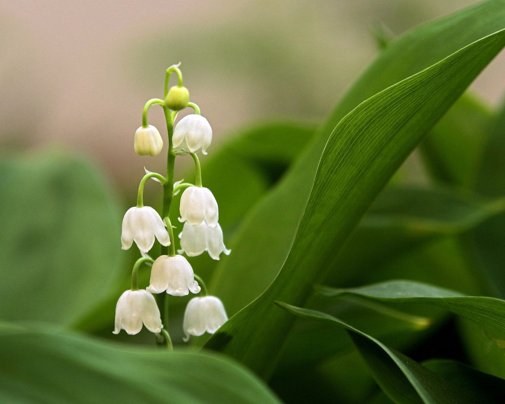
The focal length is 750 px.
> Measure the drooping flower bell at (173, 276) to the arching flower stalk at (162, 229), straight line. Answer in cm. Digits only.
0.8
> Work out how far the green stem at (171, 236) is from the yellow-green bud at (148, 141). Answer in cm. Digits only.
1.6
